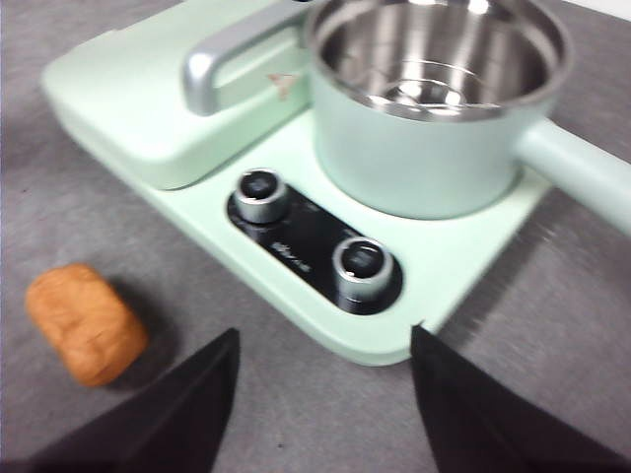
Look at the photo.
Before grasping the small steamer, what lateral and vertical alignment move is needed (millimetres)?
right: 56 mm; up: 50 mm

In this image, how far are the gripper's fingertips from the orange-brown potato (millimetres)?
196 mm

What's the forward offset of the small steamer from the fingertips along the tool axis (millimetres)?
131 mm

